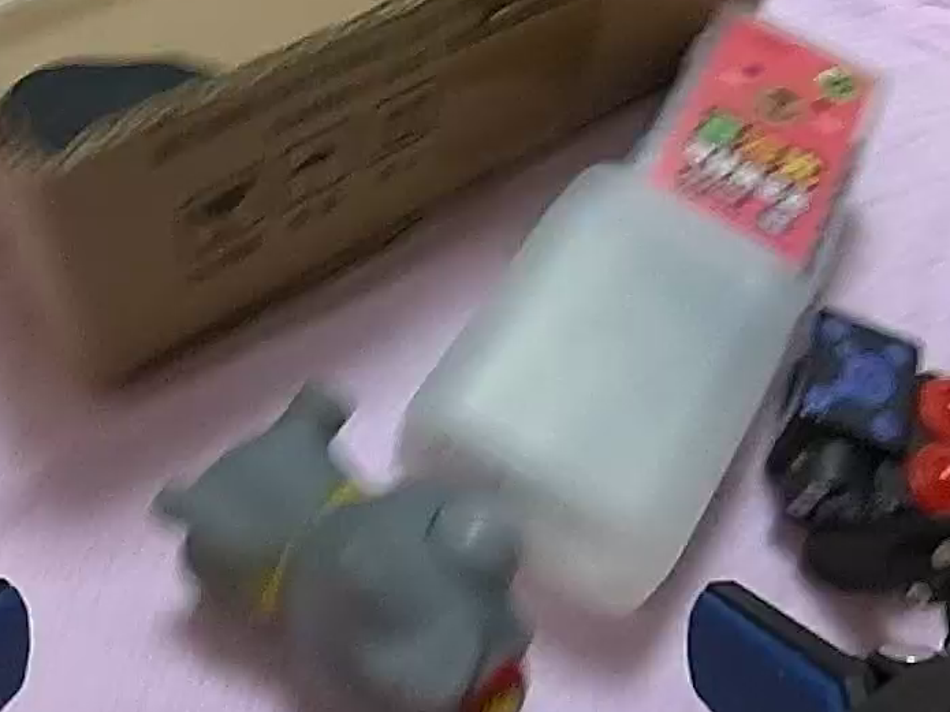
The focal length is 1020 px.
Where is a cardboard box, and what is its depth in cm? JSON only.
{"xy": [351, 99], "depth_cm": 21.0}
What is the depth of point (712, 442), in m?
0.195
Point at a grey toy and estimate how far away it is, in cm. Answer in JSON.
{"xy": [388, 586], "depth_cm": 15.5}
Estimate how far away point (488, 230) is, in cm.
26.8
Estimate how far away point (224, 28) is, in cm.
29.0
